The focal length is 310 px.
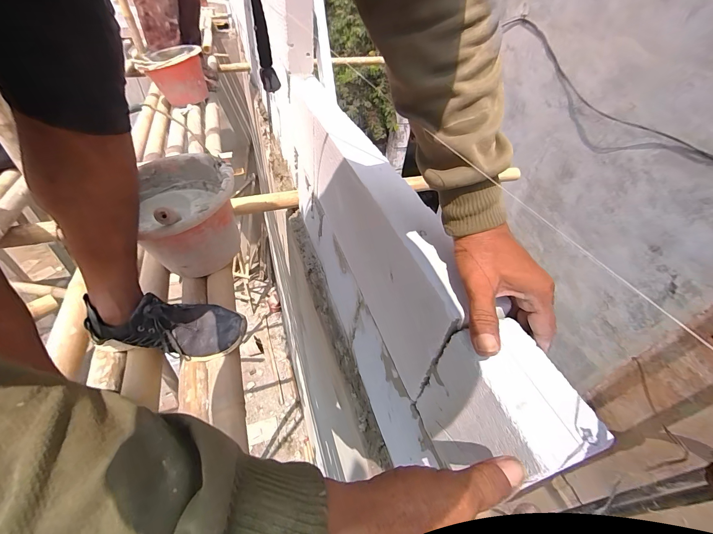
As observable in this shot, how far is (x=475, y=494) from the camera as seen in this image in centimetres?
18.6

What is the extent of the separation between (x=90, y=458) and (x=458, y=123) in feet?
1.056

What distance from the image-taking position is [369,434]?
629 millimetres

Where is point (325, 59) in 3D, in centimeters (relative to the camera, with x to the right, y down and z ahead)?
(-9.0, -60.1, 88.4)

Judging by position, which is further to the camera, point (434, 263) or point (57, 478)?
point (434, 263)

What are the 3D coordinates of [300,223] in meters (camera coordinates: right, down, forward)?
(-0.201, -0.156, 1.092)

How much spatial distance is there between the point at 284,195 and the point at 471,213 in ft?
2.981

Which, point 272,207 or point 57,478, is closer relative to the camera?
point 57,478

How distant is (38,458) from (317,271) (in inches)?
30.59

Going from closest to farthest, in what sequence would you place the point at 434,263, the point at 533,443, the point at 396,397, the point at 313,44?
the point at 533,443
the point at 434,263
the point at 396,397
the point at 313,44

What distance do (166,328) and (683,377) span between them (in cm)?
66.6

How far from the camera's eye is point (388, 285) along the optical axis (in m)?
0.455

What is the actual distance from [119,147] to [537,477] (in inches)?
23.54

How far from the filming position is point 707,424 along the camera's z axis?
0.667 feet

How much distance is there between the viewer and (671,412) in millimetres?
220

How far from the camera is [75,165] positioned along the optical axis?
39.1 cm

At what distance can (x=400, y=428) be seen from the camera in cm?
50.3

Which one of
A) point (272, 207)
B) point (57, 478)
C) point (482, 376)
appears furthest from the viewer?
point (272, 207)

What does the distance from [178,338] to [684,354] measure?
26.04 inches

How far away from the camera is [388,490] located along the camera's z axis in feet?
0.576

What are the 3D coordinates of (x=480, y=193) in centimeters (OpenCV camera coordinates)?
(11.3, -6.8, 28.0)

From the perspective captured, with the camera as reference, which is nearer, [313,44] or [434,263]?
[434,263]

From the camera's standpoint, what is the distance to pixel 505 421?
25.7 centimetres
